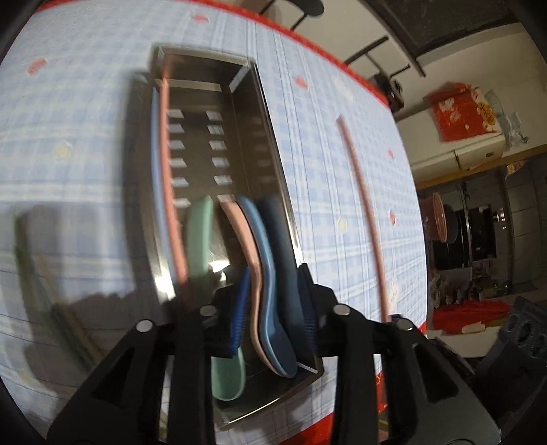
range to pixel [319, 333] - 7.3 centimeters
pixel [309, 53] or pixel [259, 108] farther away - pixel [309, 53]
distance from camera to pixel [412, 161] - 140.6 centimeters
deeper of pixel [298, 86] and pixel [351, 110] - pixel [351, 110]
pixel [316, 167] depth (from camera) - 23.2 centimeters
